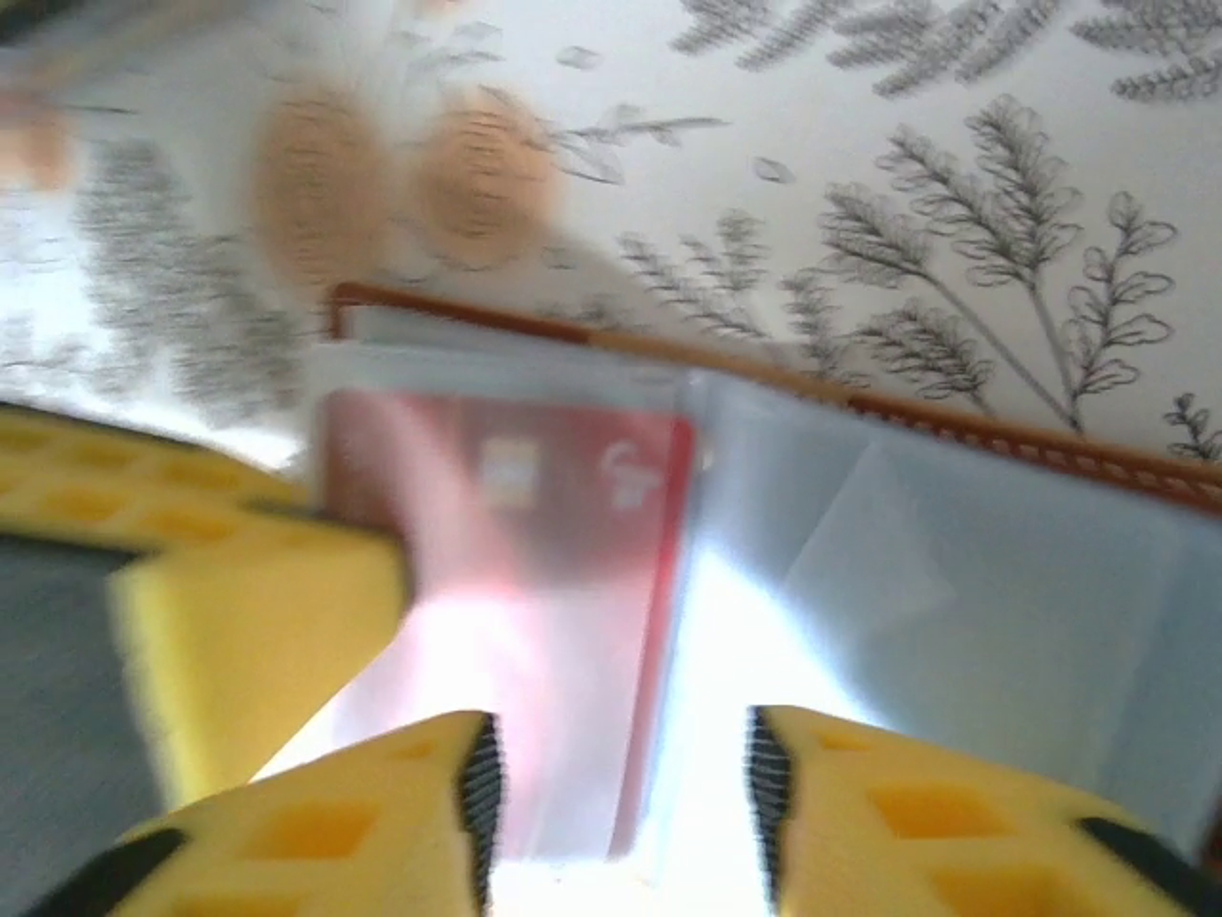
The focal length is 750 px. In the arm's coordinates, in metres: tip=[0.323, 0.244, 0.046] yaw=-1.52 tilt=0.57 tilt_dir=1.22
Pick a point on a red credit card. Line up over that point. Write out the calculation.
Red credit card: pixel (545, 554)
Going straight down, the gripper lands at: (712, 651)
Error right in the image: about -0.023 m
Error up in the image: about 0.015 m
Image right, in the arm's axes = (cos(yaw), sin(yaw)) = (cos(-1.52), sin(-1.52)) = (0.051, -0.999)
Image up, in the arm's axes = (-sin(yaw), cos(yaw)) = (0.999, 0.051)
Move = error right * image right + error up * image up = -0.023 * (0.051, -0.999) + 0.015 * (0.999, 0.051) = (0.014, 0.024) m
Target = tip + move = (0.323, 0.244) + (0.014, 0.024) = (0.337, 0.268) m
Length of the move = sqrt(0.014^2 + 0.024^2) = 0.028 m
Lined up already (within 0.02 m)? 0.028 >= 0.02, so no
